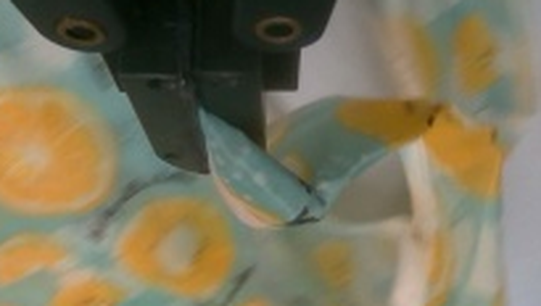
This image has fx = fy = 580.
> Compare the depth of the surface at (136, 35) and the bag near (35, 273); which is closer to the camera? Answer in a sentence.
The surface at (136, 35) is closest.
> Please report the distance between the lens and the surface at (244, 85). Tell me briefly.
Maybe 8.4 centimeters.
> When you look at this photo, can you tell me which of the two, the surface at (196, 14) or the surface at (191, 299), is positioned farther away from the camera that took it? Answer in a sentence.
The farther one is the surface at (191, 299).
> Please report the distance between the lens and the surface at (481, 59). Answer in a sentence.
I'd estimate 19.5 centimeters.
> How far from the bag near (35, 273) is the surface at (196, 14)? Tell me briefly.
roughly 17.5 centimeters
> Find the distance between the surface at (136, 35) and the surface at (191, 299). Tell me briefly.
approx 17.5 centimeters
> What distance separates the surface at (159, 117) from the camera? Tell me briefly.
9.2 centimeters or so.
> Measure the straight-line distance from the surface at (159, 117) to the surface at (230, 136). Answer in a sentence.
My estimate is 1.2 centimeters.
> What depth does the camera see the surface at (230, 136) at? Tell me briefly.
Somewhere near 9.7 centimeters.
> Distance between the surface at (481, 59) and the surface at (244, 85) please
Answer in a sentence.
My estimate is 13.6 centimeters.
